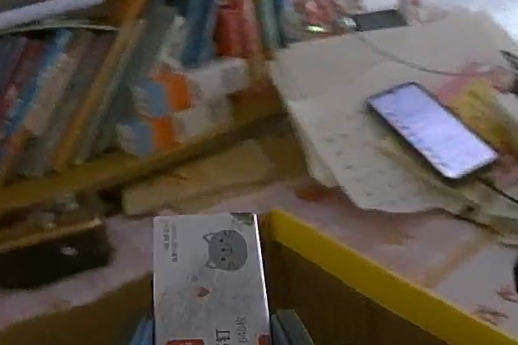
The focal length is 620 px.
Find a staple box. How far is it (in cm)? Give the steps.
Location: (213, 309)
Endpoints: (152, 313), (269, 308)
Size in pixels = √((269 − 152)² + (313 − 308)²) = 117 px
True size ≈ 2.9 cm
Distance from the camera = focal length × true size / size in pixels = 620 × 2.9 / 117 = 15.4 cm
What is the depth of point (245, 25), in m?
0.845
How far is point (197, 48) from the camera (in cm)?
81.9
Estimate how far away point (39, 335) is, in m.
0.347
